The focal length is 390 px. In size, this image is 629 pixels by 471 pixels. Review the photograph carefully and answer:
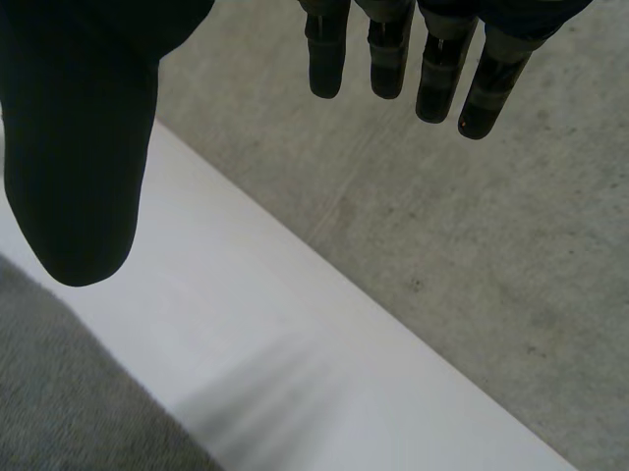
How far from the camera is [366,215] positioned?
711 mm

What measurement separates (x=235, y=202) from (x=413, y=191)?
1.098 ft

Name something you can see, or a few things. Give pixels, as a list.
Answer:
- towel (69, 402)

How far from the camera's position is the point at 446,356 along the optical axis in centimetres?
66.8

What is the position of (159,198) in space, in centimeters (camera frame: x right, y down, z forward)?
(-24.8, -5.5, 63.2)

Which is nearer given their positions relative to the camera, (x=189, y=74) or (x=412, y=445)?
(x=412, y=445)

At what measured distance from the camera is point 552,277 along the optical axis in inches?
23.08

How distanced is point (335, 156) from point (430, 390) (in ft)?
1.41

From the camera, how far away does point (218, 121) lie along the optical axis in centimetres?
83.9

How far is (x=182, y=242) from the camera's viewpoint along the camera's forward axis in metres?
0.57

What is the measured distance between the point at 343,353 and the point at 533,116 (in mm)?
454

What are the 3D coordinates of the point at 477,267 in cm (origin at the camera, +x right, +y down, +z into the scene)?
(27.2, 5.8, 63.3)

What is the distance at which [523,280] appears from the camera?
0.60 m

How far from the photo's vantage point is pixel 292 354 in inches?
20.16

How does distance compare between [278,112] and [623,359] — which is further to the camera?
[278,112]

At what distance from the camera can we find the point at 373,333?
631 mm

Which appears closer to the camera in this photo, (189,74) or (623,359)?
(623,359)

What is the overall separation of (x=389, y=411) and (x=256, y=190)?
0.49 m
